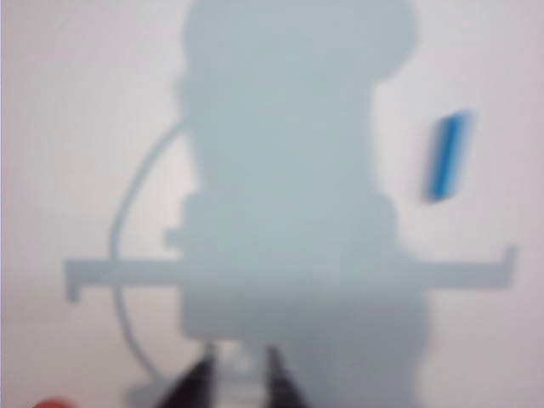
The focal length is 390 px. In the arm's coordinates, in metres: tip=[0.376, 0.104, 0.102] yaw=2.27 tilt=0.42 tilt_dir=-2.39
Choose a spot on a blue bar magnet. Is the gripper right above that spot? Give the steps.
Blue bar magnet: pixel (448, 155)
Spot straight below the gripper: (261, 270)
Gap right in the picture ~ 0.072 m
Gap up in the picture ~ 0.049 m
Picture right, in the arm's axes = (cos(yaw), sin(yaw)) = (cos(2.27), sin(2.27)) = (-0.644, 0.765)
Picture up, in the arm's axes = (-sin(yaw), cos(yaw)) = (-0.765, -0.644)
Move = gap right * picture right + gap up * picture up = 0.072 * (-0.644, 0.765) + 0.049 * (-0.765, -0.644) = (-0.084, 0.024) m
New position = tip + move = (0.376, 0.104) + (-0.084, 0.024) = (0.292, 0.128) m
Distance to move = sqrt((-0.084)**2 + 0.024**2) = 0.087 m
Lined up (within 0.02 m)? 0.087 >= 0.02, so no
